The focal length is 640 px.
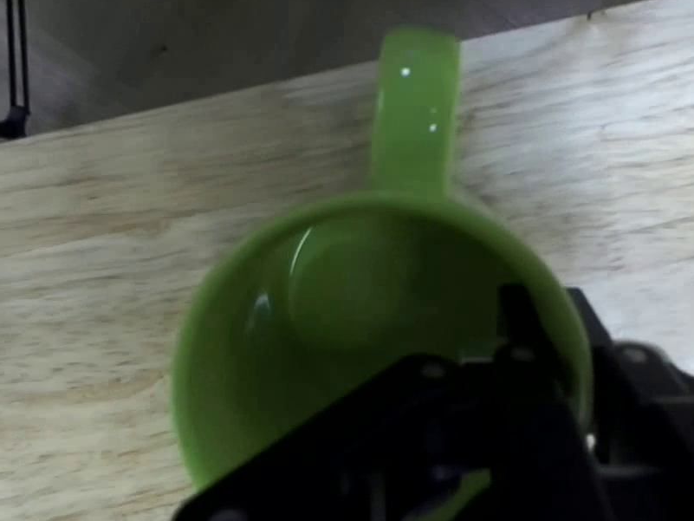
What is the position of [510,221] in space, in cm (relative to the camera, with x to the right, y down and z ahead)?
(5.6, -1.3, 21.2)

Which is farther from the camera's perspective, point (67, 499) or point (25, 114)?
point (25, 114)

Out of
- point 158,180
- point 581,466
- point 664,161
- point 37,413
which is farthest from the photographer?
point 37,413

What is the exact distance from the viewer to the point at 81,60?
928 mm

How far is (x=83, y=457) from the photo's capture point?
0.811ft

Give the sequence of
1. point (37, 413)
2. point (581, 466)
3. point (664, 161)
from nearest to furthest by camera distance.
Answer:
point (581, 466)
point (664, 161)
point (37, 413)

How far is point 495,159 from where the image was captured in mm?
209

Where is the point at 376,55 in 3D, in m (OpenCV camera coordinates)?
(0.042, -0.283, 0.875)

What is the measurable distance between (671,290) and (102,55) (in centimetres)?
89.0

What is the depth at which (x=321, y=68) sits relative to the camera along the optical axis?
888 millimetres

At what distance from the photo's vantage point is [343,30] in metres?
0.875

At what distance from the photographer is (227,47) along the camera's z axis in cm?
89.9

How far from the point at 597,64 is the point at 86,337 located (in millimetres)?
199

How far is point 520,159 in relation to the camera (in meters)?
0.208

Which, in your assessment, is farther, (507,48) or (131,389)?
(131,389)

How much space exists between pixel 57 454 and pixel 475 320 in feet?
0.530

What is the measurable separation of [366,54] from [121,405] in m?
0.727

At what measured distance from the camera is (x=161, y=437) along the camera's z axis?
9.54 inches

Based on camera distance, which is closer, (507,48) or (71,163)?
(507,48)

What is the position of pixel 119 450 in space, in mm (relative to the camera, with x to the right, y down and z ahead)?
(-81, 69, 245)

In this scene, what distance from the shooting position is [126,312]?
0.235 metres

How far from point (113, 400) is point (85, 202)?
7.1 centimetres
